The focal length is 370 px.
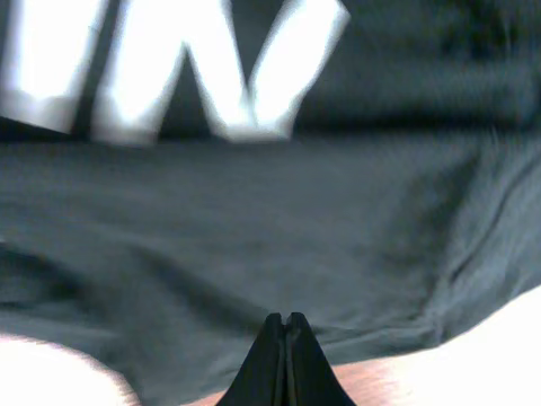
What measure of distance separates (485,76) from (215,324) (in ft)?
0.566

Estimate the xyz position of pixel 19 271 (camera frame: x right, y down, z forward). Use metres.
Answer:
(-0.105, 0.029, 0.159)

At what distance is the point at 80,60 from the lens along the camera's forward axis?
0.142m

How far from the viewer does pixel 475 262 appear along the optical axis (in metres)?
0.183

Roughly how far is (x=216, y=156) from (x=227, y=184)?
0.013 m

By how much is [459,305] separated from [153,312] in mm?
157

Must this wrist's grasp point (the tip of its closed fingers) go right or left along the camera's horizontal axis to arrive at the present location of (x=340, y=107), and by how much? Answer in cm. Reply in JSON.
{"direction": "right", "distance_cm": 2.7}

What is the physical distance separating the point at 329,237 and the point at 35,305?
135mm

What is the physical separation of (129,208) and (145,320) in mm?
56

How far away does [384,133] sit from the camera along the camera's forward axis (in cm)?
16.5

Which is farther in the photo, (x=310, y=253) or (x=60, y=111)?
(x=310, y=253)

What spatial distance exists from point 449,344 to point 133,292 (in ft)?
0.560

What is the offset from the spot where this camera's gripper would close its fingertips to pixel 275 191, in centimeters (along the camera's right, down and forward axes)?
(-0.2, -3.9, 7.2)

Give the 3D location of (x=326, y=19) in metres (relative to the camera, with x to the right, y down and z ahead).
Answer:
(0.023, -0.075, 0.148)

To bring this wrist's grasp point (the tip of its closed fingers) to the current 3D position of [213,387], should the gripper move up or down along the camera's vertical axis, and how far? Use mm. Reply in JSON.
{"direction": "down", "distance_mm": 60}

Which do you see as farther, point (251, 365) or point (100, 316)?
point (100, 316)

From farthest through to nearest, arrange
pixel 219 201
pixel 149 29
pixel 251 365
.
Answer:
pixel 219 201 > pixel 149 29 > pixel 251 365

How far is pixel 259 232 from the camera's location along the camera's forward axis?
0.561 ft

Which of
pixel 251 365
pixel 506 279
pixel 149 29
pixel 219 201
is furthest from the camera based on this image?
pixel 506 279

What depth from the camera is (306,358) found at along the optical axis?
0.068 meters

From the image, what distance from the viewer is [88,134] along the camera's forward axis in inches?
5.87

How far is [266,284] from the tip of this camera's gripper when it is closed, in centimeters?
8.3

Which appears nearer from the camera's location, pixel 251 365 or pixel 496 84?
pixel 251 365

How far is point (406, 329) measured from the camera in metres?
0.194

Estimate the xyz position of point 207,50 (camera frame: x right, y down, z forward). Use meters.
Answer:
(-0.025, -0.061, 0.146)

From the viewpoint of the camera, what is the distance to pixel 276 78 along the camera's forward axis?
0.152 metres

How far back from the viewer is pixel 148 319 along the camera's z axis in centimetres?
17.4
